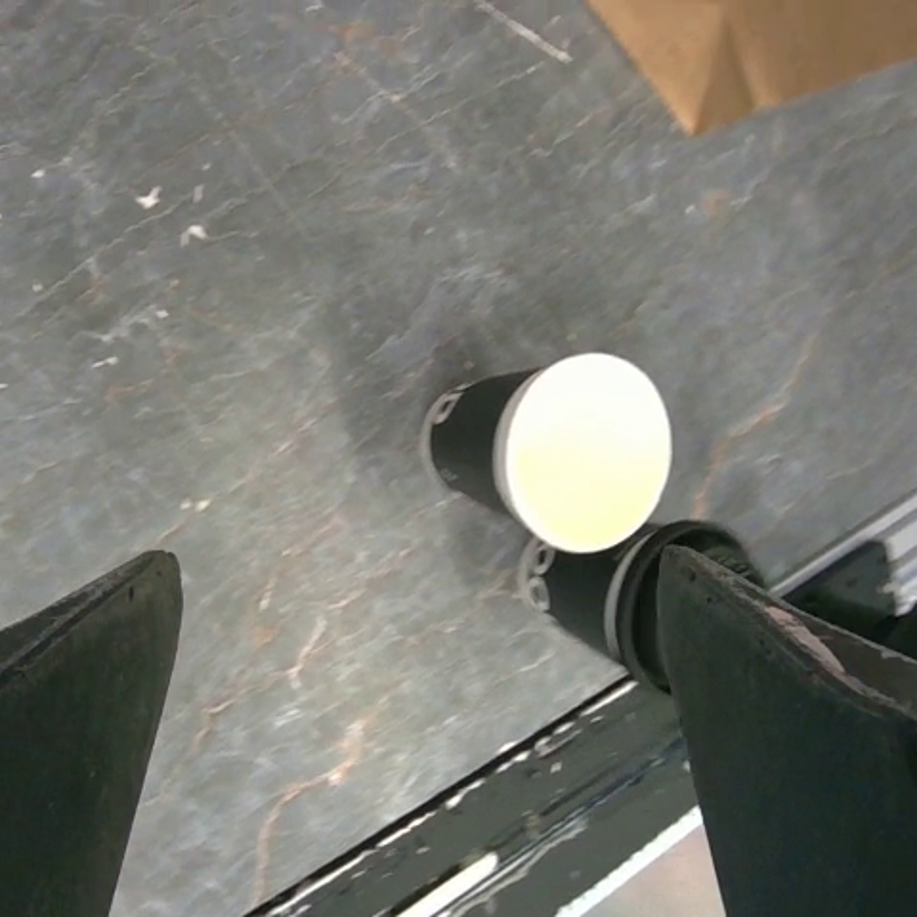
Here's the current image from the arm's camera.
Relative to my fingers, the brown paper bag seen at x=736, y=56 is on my right.
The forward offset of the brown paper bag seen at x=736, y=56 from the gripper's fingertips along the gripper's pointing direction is 38.9 centimetres.
